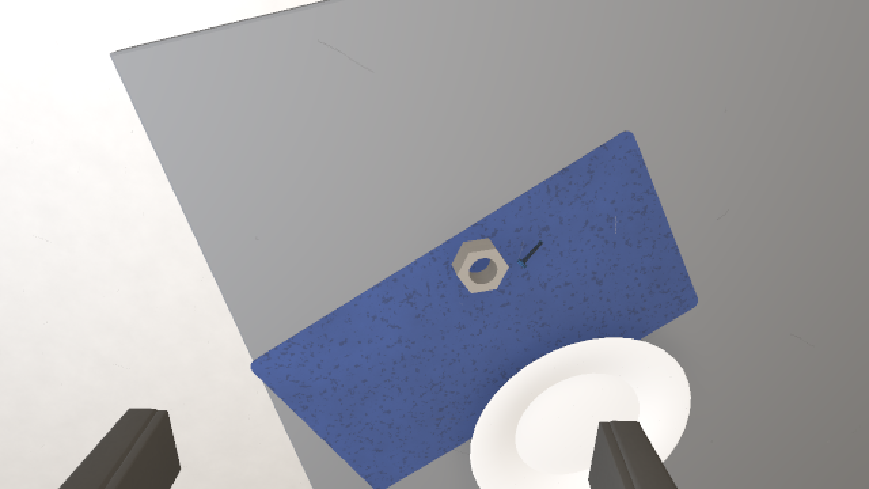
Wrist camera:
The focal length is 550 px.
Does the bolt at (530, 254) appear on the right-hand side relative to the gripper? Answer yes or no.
yes

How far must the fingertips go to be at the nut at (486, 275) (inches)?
13.7 in

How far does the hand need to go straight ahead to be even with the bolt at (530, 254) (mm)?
332 mm

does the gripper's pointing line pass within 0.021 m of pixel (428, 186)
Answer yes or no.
no

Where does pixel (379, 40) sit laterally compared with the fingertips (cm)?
3.0 cm left

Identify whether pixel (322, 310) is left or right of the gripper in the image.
left

